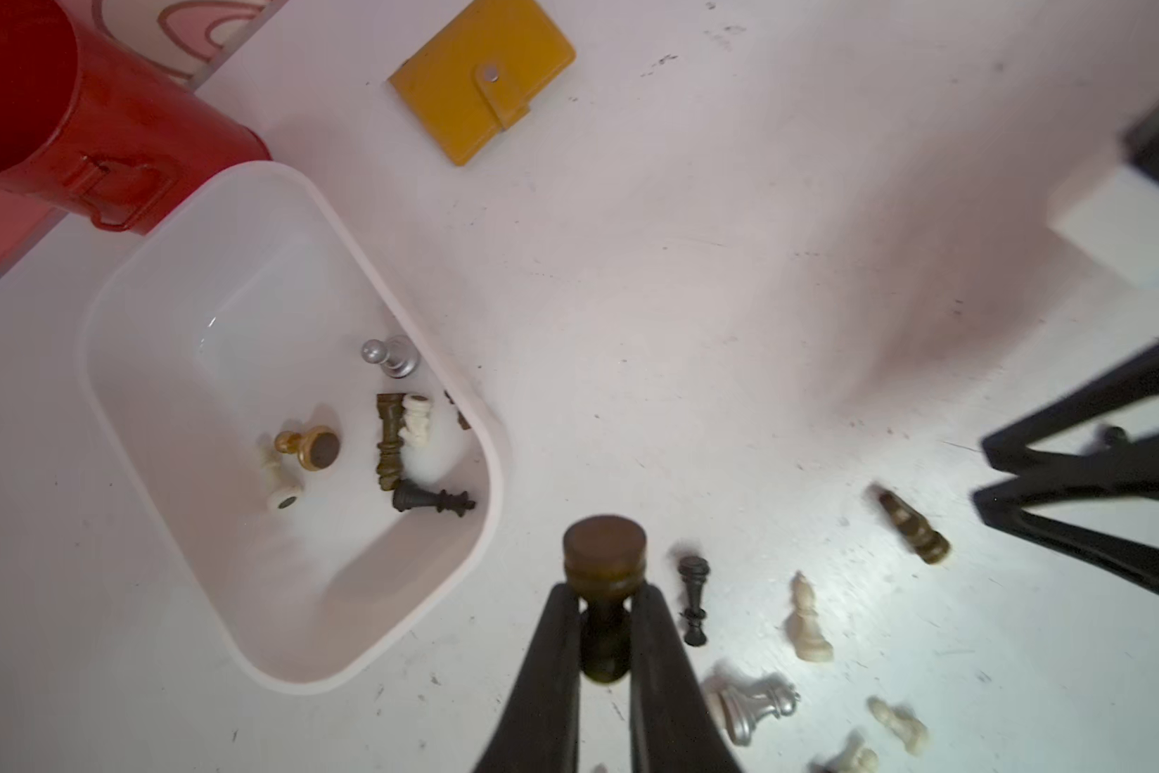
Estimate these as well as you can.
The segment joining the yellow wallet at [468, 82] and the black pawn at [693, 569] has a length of 308 mm.
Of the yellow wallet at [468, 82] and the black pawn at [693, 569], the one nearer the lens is the black pawn.
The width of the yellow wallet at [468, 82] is 102 mm.
